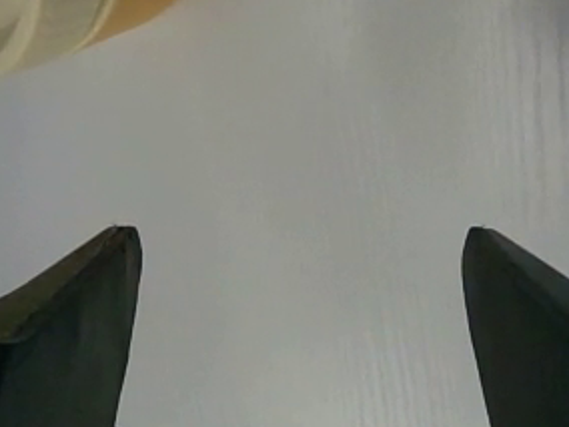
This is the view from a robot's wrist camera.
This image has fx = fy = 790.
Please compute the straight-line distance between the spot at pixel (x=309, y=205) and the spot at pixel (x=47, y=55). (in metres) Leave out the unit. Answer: 0.094
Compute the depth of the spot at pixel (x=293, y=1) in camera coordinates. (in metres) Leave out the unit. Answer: 0.223
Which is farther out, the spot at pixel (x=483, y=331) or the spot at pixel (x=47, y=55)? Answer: spot at pixel (x=47, y=55)
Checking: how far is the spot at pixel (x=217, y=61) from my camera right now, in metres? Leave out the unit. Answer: 0.253
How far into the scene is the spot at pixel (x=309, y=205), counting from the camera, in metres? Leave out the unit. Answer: 0.255
